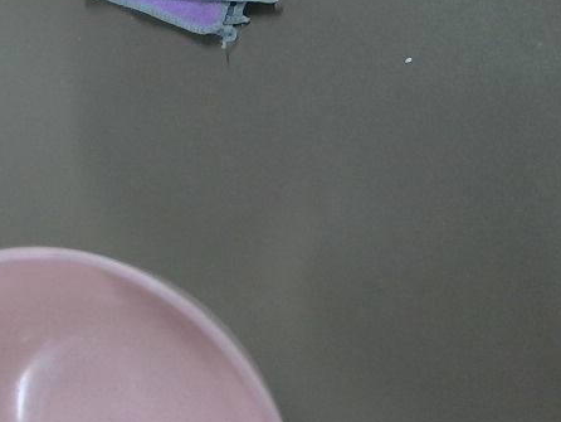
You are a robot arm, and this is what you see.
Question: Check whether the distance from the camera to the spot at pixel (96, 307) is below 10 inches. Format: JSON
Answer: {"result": true}

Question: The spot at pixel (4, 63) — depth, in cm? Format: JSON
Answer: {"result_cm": 38.6}

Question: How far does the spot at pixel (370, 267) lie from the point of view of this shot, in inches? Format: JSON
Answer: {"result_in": 12.5}

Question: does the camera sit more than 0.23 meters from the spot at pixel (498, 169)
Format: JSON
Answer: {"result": true}

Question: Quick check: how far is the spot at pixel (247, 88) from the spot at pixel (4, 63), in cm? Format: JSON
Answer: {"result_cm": 18.1}

